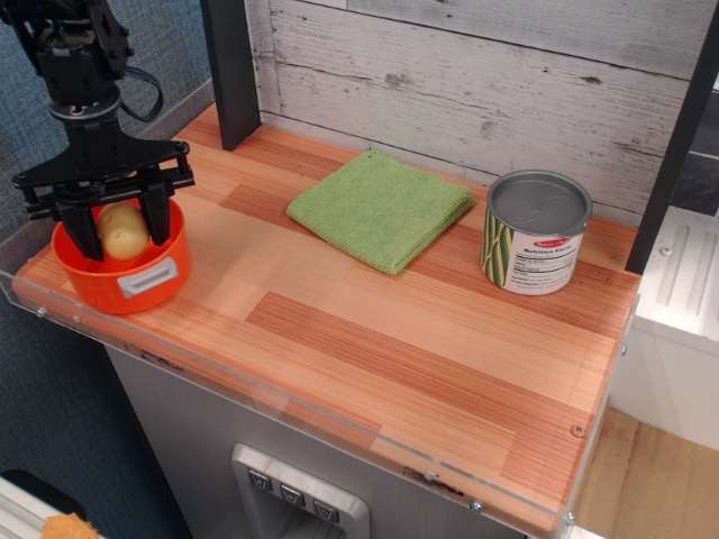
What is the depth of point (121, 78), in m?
0.379
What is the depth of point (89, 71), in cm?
35.9
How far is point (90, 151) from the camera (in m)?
0.394
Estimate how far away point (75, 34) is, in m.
0.363
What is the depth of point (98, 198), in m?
0.425
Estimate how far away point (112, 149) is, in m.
0.399
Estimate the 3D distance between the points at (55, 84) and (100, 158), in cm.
5.0
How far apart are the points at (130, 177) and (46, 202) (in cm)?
5.2
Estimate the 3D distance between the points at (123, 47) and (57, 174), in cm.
8.6
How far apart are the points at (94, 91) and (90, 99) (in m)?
0.006
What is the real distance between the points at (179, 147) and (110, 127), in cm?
4.9
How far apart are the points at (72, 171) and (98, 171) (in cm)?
1.7
